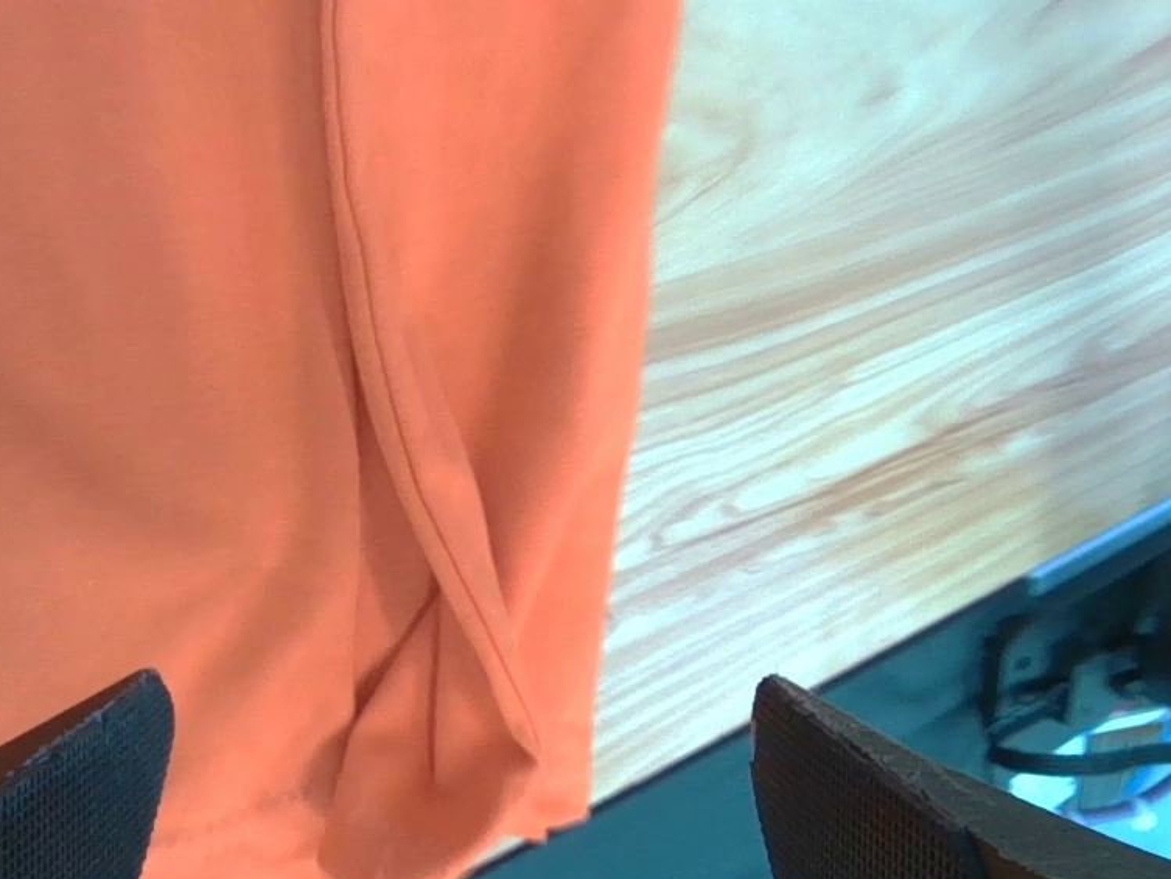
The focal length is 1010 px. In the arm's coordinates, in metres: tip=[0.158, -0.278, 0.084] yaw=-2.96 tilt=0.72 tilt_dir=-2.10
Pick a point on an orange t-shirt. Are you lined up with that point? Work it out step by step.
Orange t-shirt: pixel (80, 316)
Going straight down, the gripper lands at: (283, 553)
Gap right in the image ≈ -0.036 m
Gap up in the image ≈ 0.050 m
Image right, in the arm's axes = (cos(yaw), sin(yaw)) = (cos(-2.96), sin(-2.96)) = (-0.984, -0.181)
Image up, in the arm's axes = (-sin(yaw), cos(yaw)) = (0.181, -0.984)
Move = gap right * image right + gap up * image up = -0.036 * (-0.984, -0.181) + 0.050 * (0.181, -0.984) = (0.044, -0.043) m
Target = tip + move = (0.158, -0.278) + (0.044, -0.043) = (0.202, -0.321) m
Length of the move = sqrt(0.044^2 + (-0.043)^2) = 0.062 m
Lined up (within 0.02 m)? 0.062 >= 0.02, so no
